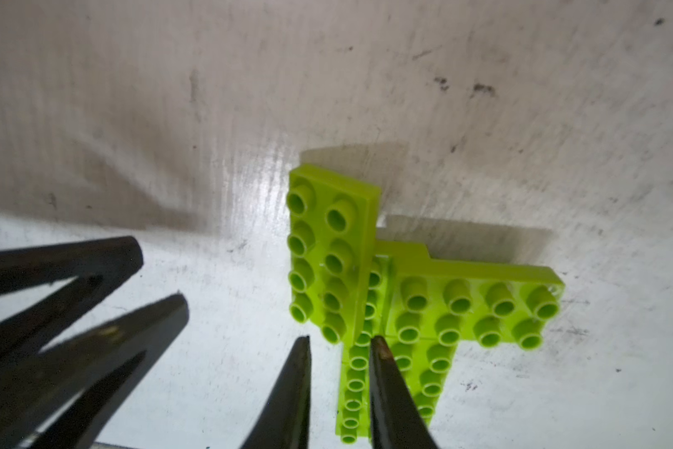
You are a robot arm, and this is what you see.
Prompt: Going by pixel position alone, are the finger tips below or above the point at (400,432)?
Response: In the frame, the finger tips are above the point at (400,432).

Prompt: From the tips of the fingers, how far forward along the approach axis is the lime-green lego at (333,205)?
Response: Still 1.5 cm.

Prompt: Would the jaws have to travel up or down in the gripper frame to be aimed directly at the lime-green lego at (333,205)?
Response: The gripper should go up.

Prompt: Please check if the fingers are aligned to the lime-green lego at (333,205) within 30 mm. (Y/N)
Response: N

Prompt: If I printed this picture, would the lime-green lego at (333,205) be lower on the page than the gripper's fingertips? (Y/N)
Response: N.

